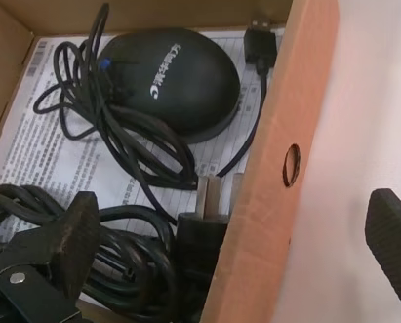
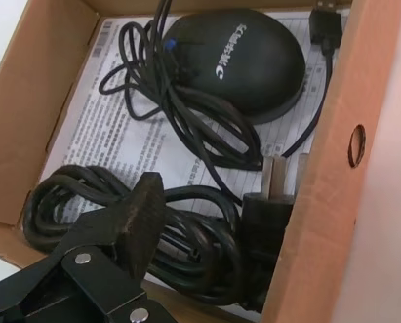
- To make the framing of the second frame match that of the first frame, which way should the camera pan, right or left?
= right
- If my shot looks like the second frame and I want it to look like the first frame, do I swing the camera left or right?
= right
